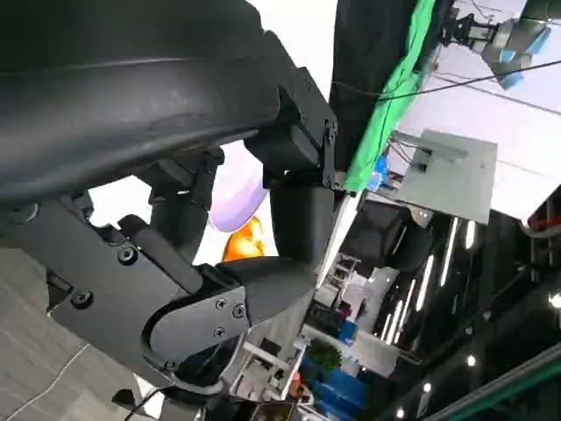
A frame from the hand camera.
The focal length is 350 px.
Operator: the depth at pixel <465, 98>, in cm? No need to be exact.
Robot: ~202 centimeters
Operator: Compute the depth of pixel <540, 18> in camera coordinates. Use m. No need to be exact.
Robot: ~0.99 meters
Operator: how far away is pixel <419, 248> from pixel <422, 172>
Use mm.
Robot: ~715 millimeters
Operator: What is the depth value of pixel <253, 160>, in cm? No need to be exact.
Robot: ~46 centimeters
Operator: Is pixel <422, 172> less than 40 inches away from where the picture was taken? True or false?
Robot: false
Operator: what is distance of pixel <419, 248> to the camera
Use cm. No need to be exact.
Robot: ~207 centimeters
